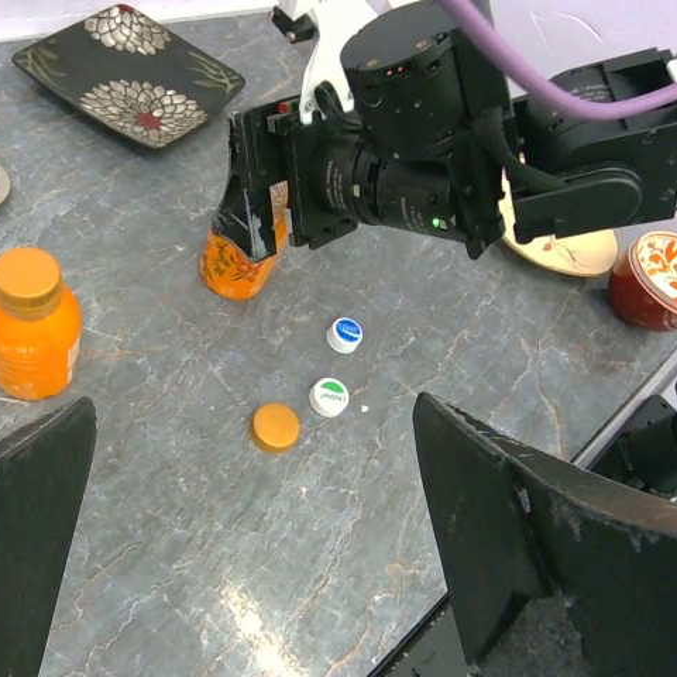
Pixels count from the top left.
- Which side of the frame, left or right, would you cut away to lose the small orange bottle near (28, 313) while keeping the orange cap near (275, 423)?
= left
- Is less or more of the small orange bottle near (28, 313) found on the photo's left half than on its right half?
= more
